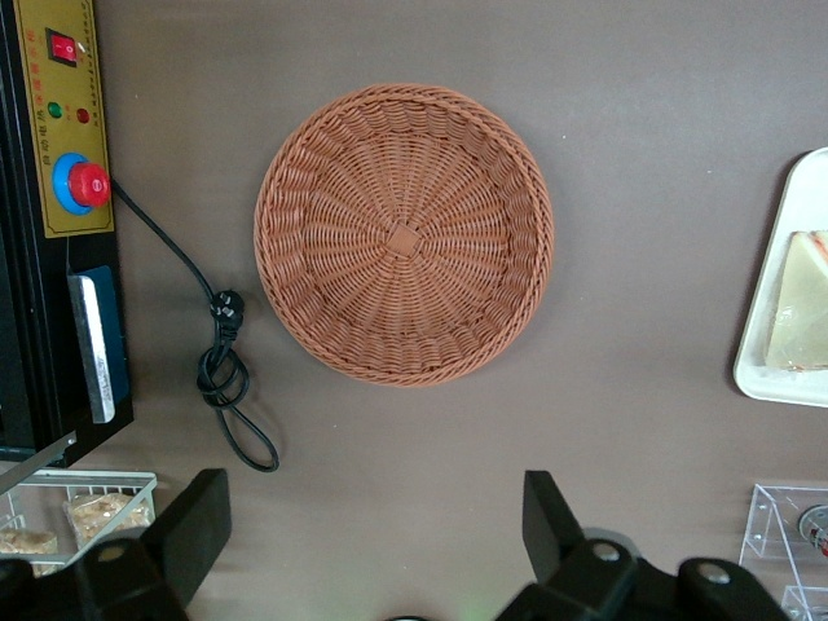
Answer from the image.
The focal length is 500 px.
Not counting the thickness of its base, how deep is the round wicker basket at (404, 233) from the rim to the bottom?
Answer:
4 centimetres
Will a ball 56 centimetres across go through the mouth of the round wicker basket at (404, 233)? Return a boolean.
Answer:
false
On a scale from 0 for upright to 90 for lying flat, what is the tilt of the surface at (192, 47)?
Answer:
90 deg
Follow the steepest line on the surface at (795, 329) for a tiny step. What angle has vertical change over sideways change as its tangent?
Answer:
6 deg
